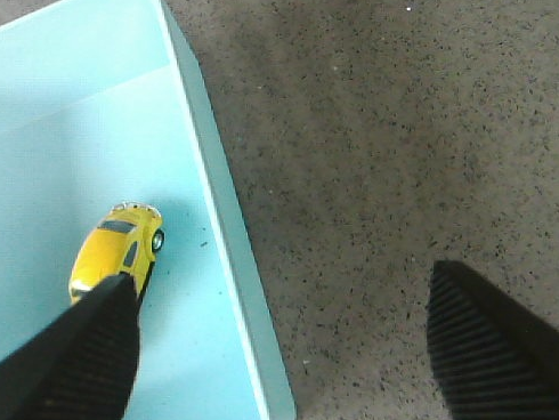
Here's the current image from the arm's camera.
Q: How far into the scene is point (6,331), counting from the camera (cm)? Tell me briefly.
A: Roughly 43.4 cm from the viewpoint.
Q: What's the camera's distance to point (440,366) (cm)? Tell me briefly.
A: It's about 11.1 cm away.
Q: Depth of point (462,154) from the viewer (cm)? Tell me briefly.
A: Estimated at 38.8 cm.
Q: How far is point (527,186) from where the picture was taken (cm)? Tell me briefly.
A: Estimated at 37.0 cm.
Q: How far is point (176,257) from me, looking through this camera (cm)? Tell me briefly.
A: The depth is 41.7 cm.
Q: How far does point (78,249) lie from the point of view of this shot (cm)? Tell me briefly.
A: About 44.0 cm from the camera.
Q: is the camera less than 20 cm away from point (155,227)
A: No
